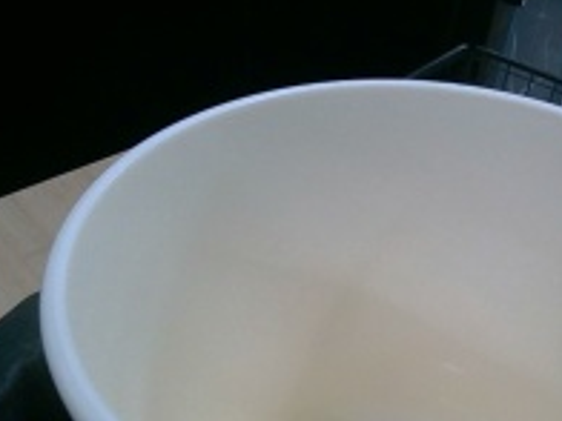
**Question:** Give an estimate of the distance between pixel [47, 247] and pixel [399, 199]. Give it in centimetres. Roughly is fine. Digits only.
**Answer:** 36

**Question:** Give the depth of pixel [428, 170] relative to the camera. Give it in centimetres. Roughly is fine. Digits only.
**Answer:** 11

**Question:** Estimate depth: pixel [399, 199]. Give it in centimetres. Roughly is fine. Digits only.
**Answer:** 11

